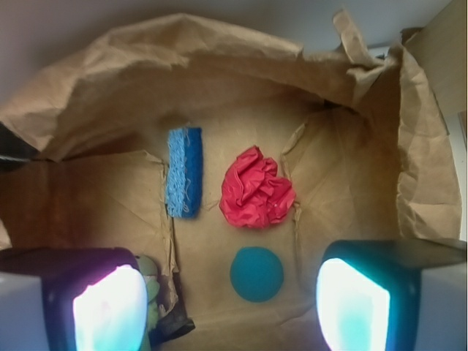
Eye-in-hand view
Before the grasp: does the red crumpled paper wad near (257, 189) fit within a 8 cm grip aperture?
Yes
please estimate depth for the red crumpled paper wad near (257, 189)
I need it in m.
0.167 m
